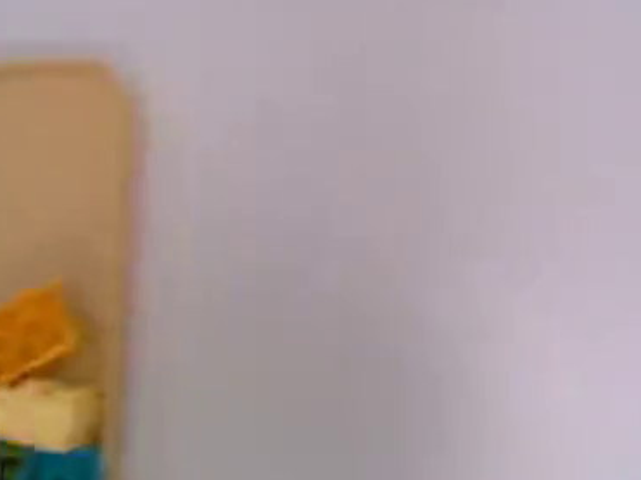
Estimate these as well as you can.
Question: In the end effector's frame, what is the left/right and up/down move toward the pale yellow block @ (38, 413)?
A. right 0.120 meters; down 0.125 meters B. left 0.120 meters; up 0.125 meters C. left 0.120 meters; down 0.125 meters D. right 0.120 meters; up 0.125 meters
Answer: C. left 0.120 meters; down 0.125 meters

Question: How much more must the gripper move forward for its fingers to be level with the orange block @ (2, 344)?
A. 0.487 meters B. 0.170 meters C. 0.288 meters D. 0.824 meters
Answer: B. 0.170 meters

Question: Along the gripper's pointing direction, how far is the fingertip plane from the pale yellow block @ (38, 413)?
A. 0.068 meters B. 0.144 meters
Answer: B. 0.144 meters

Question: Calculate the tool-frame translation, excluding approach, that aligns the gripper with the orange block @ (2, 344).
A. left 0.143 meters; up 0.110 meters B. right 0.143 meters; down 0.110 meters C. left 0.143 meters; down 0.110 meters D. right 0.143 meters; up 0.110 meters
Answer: C. left 0.143 meters; down 0.110 meters

